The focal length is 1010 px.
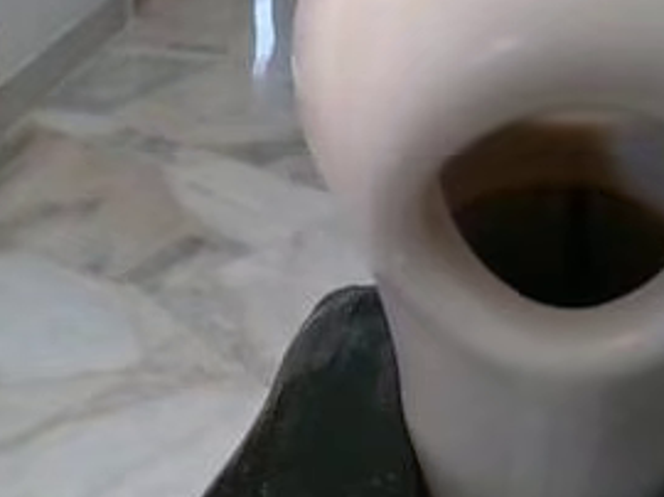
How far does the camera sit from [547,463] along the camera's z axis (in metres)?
0.06

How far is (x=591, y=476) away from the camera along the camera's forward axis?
0.06 m

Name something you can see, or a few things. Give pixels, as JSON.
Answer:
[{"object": "broom handle", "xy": [571, 298]}]

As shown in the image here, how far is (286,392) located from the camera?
0.07 meters

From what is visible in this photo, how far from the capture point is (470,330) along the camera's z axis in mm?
58

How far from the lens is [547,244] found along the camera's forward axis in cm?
6.4

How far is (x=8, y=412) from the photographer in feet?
3.90

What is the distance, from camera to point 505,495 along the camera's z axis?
0.07 m

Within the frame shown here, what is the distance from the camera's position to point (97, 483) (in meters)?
1.10
